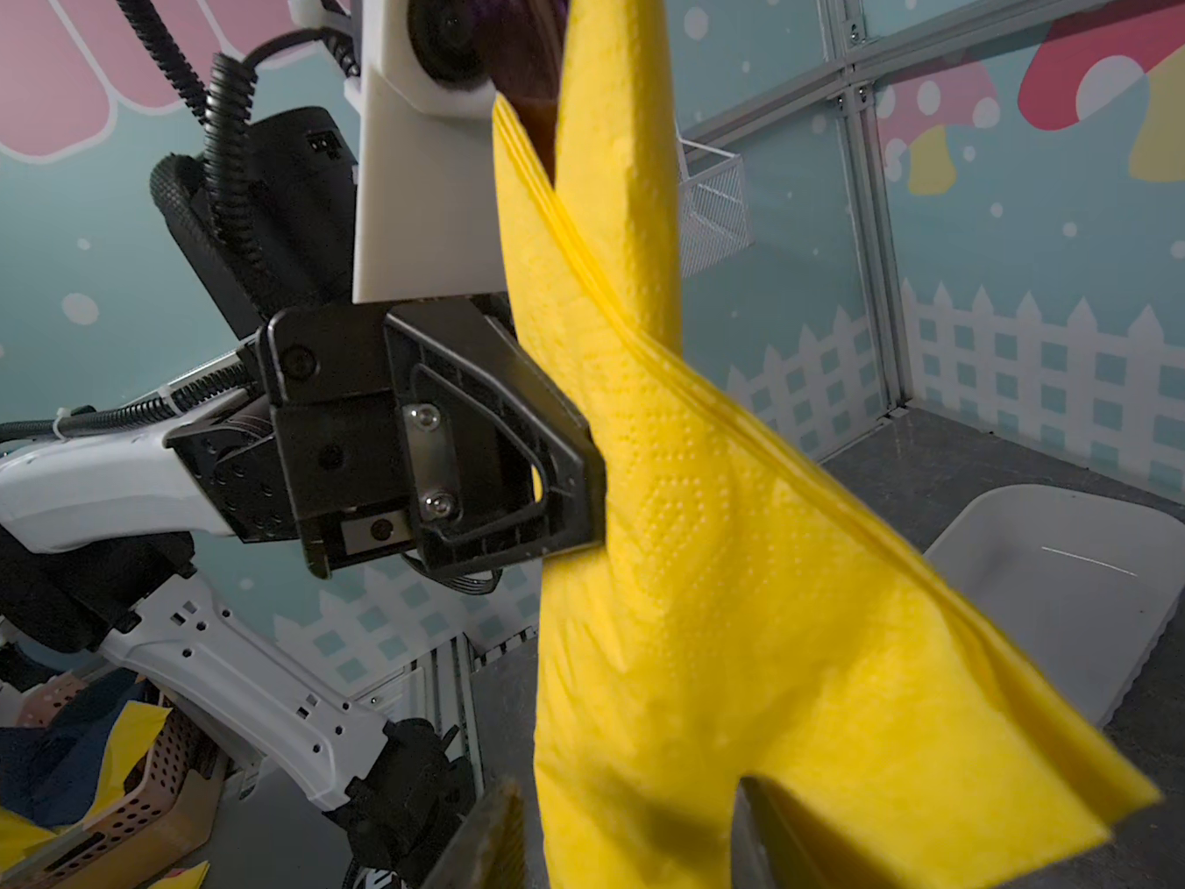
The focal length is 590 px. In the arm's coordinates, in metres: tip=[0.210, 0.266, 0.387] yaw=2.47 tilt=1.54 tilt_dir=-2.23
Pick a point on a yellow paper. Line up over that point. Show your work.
Yellow paper: at (755, 637)
Spot straight below the gripper: (640, 858)
Offset right in the image ≈ 0.029 m
Offset up in the image ≈ 0.004 m
Image right, in the arm's axes = (cos(yaw), sin(yaw)) = (cos(2.47), sin(2.47)) = (-0.783, 0.622)
Image up, in the arm's axes = (-sin(yaw), cos(yaw)) = (-0.622, -0.783)
Move = offset right × image right + offset up × image up = 0.029 × (-0.783, 0.622) + 0.004 × (-0.622, -0.783) = (-0.025, 0.015) m
Goal = tip + move = (0.210, 0.266) + (-0.025, 0.015) = (0.185, 0.281) m
Distance to move = √((-0.025)² + 0.015²) = 0.029 m
Lined up before moving (within 0.02 m)? 0.029 ≥ 0.02, so no
